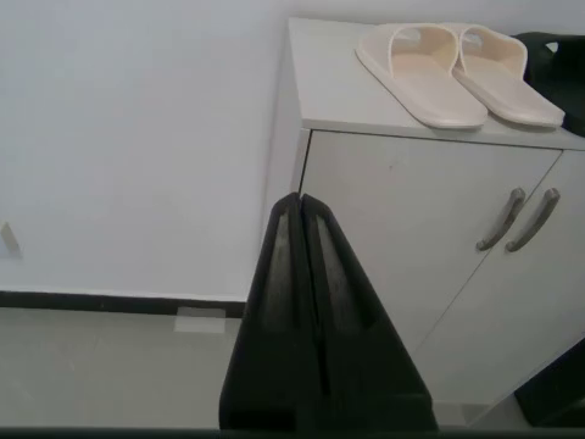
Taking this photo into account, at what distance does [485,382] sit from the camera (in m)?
0.688

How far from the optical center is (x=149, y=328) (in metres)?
0.868

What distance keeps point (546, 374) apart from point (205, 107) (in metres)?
0.845

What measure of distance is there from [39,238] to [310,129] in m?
0.643

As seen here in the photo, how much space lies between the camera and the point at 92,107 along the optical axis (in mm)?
550

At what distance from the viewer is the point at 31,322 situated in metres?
0.826

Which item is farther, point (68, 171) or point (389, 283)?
point (68, 171)

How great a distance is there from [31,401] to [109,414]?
0.154m

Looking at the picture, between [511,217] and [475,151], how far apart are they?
9.1 cm

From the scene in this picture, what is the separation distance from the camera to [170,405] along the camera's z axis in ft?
2.550

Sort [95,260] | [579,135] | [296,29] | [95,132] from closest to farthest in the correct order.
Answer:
[579,135] < [296,29] < [95,132] < [95,260]

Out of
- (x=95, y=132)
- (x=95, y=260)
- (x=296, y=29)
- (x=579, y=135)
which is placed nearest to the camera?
(x=579, y=135)

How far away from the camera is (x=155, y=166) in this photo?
625 millimetres

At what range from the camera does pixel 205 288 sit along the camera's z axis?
852mm

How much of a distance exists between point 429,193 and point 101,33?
442 mm

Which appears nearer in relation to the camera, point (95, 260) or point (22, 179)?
point (22, 179)

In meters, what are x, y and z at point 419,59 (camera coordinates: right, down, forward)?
(0.125, -0.158, 0.398)

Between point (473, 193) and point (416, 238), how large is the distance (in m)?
0.071

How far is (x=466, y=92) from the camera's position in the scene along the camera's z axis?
14.03 inches

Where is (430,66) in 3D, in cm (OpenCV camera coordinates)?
(13.2, -14.7, 38.9)

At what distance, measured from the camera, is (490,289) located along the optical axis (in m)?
0.493

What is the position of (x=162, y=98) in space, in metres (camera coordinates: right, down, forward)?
(-0.186, -0.173, 0.551)

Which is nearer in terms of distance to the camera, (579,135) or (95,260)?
(579,135)
